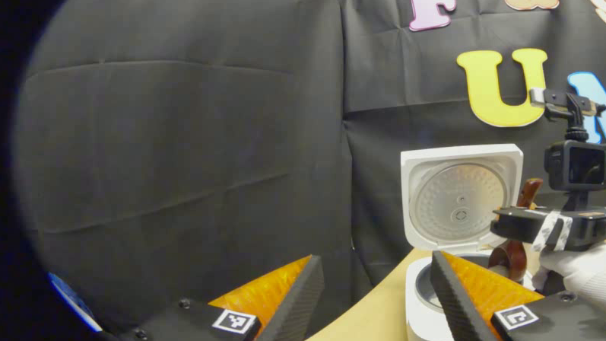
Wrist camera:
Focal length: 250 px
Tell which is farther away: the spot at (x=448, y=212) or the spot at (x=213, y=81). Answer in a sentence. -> Of the spot at (x=448, y=212) and the spot at (x=213, y=81), the one farther from the camera is the spot at (x=213, y=81).
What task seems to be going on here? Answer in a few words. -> Using a rice cooker
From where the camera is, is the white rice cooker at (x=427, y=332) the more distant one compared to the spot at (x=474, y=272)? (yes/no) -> yes
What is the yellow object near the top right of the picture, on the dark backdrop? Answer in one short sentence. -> It is a yellow letter U.
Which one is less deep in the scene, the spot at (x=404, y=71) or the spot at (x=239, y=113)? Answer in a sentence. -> Comparing the spot at (x=404, y=71) and the spot at (x=239, y=113), the smaller distance from the camera belongs to the spot at (x=239, y=113).
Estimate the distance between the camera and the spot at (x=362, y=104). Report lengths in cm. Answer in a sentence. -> The depth of the spot at (x=362, y=104) is 105.1 centimetres.
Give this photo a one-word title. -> Gripper
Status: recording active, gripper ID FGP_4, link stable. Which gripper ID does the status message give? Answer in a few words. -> FGP_4
